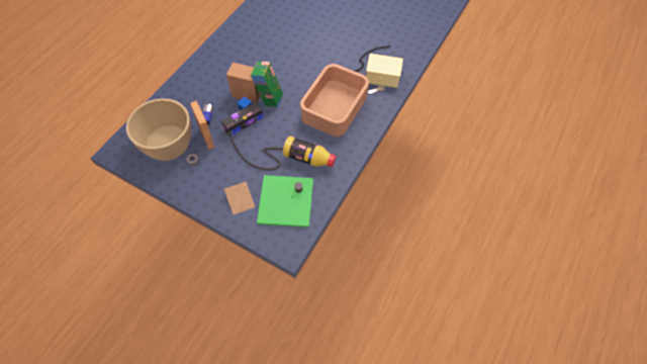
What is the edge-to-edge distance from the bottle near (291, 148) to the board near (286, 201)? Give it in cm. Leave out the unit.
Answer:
3.1
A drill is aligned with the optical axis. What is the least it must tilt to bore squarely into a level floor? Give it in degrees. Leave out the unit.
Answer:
30
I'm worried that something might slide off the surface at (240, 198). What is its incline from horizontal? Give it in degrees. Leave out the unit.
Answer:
20
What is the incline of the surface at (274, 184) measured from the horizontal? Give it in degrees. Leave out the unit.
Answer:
0
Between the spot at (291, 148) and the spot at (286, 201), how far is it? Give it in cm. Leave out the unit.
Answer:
13.5
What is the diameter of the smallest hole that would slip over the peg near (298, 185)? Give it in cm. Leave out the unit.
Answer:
2.1
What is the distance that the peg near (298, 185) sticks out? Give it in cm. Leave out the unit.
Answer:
1.9
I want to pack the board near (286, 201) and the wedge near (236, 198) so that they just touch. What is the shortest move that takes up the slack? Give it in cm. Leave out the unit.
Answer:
1.2
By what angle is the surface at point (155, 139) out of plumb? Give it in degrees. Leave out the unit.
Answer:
89
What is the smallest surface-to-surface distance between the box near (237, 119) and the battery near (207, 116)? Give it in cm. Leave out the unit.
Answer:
3.7
